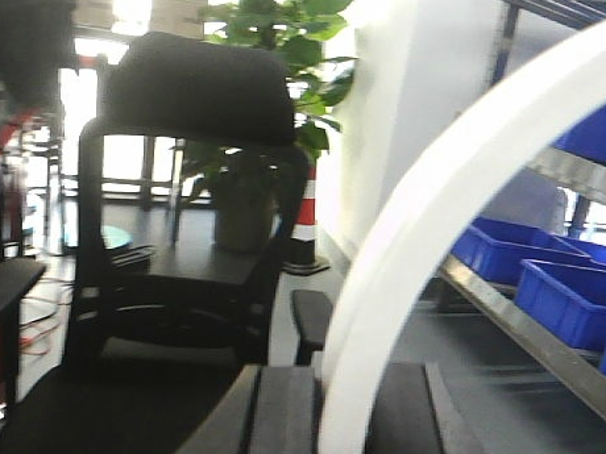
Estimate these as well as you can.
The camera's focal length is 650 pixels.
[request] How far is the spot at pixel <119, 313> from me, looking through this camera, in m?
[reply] about 1.410 metres
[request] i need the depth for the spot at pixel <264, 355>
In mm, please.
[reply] about 1481 millimetres
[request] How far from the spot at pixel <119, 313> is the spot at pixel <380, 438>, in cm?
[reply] about 139.4 centimetres
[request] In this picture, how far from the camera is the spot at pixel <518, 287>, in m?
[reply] about 2.078 metres
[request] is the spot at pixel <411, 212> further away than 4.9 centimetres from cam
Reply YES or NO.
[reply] YES
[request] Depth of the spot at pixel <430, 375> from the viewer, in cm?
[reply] about 10.1 centimetres
